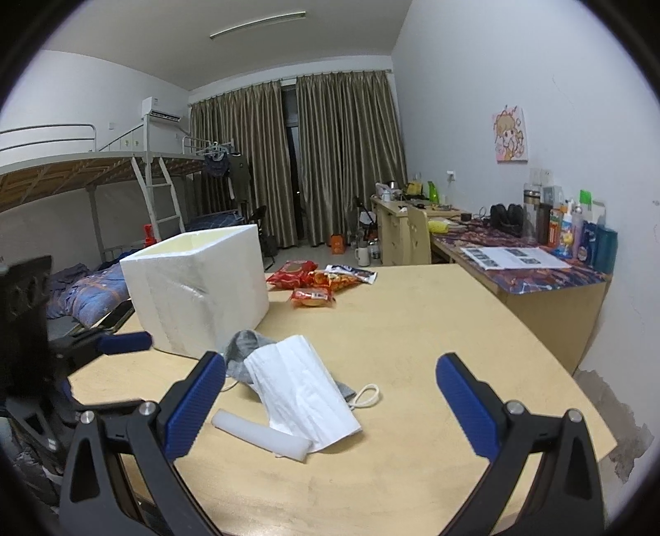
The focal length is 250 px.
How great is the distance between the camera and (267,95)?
3.00 metres

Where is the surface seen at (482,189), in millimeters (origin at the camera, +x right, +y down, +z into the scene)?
(988, -596, 1351)

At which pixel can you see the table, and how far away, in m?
[413,330], 0.362 m

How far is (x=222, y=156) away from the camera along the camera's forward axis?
2554mm

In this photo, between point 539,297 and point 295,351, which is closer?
point 295,351

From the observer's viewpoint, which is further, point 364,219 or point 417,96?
point 364,219

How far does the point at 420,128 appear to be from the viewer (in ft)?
7.70

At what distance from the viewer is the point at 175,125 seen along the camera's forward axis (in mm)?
2834

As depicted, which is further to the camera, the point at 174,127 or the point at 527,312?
the point at 174,127

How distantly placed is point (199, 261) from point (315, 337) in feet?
0.65

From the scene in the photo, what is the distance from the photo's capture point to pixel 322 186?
11.397 feet

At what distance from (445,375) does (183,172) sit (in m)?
3.88

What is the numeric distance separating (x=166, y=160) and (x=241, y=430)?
2.62 metres

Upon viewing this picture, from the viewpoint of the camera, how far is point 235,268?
33.8 centimetres

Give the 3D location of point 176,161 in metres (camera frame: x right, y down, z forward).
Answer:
(-1.648, -1.278, 2.122)

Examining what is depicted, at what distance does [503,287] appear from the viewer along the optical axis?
0.46 m

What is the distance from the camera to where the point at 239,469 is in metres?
0.17

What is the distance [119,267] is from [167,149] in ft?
8.42
